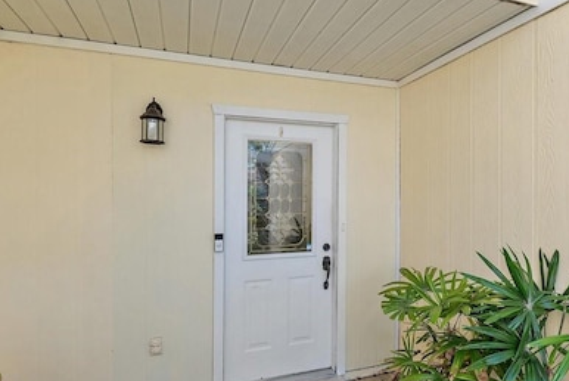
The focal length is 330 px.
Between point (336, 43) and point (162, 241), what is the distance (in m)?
1.63

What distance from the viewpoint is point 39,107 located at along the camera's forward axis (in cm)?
205

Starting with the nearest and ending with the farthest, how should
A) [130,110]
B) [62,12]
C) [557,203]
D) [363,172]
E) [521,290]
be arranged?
[521,290]
[557,203]
[62,12]
[130,110]
[363,172]

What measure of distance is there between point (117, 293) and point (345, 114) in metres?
1.97

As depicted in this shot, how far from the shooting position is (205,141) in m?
2.28

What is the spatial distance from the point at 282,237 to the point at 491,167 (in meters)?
1.43

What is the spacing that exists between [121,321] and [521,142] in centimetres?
249

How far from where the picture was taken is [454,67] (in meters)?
2.13

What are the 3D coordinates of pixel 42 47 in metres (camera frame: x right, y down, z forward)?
(-1.36, -0.79, 2.08)

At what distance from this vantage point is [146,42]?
6.99 feet

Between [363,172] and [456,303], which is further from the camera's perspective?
[363,172]

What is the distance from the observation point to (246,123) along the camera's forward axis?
242 centimetres

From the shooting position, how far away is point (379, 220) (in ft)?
8.43

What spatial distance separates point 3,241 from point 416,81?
2.82 m

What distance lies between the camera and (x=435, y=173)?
2240 millimetres

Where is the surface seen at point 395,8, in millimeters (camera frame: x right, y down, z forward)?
(559, -884, 1690)

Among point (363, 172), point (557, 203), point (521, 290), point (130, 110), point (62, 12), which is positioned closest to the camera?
point (521, 290)

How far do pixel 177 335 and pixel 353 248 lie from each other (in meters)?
1.36

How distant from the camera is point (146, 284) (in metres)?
2.13

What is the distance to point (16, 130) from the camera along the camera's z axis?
2021mm

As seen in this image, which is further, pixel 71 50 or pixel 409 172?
pixel 409 172

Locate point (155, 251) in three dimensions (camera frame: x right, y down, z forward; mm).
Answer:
(-808, 405, 2168)
